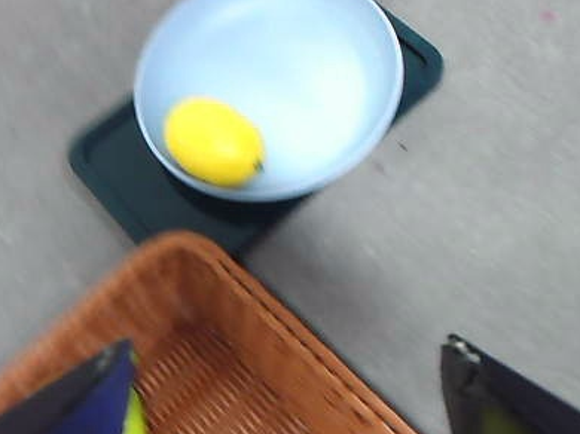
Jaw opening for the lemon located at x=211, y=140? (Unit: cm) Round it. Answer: 8 cm
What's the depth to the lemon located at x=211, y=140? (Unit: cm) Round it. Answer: 46 cm
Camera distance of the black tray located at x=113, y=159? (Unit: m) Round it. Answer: 0.53 m
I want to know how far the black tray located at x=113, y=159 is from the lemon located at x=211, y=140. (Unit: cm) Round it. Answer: 11 cm
